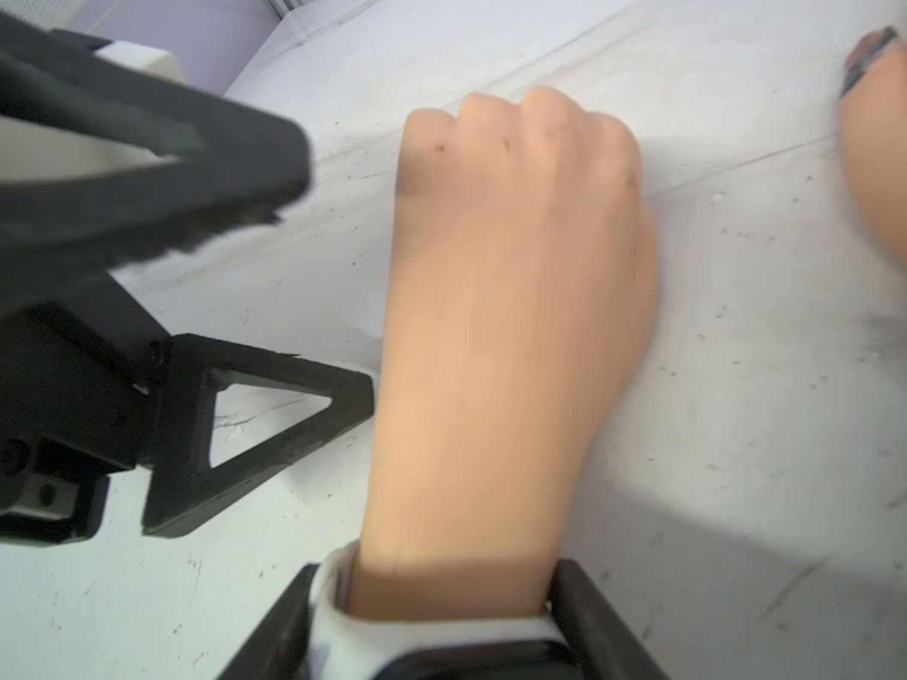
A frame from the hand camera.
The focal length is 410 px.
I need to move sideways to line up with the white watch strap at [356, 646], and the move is 1.4cm to the left.
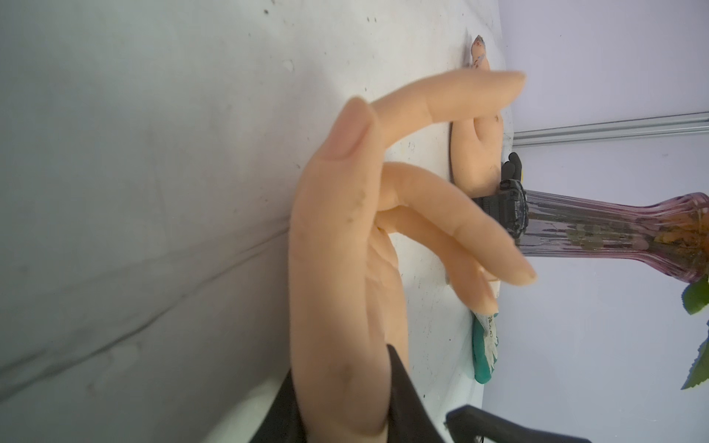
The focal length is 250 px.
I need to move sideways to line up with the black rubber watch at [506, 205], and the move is 14.4cm to the right.
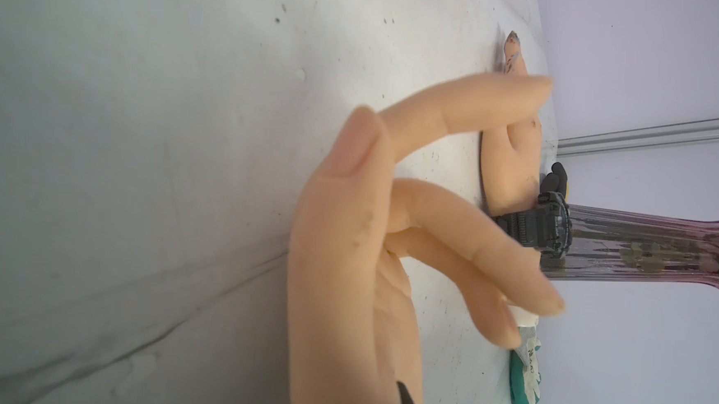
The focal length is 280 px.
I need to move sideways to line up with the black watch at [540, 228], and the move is 15.2cm to the right.
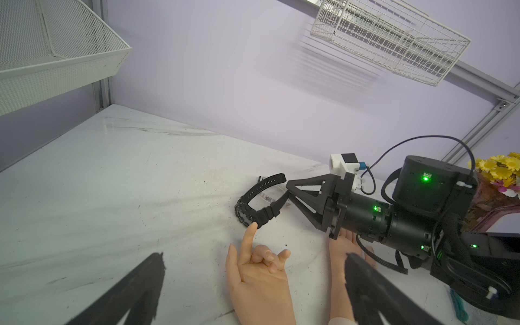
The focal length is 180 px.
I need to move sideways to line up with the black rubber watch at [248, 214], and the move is 1.4cm to the left.
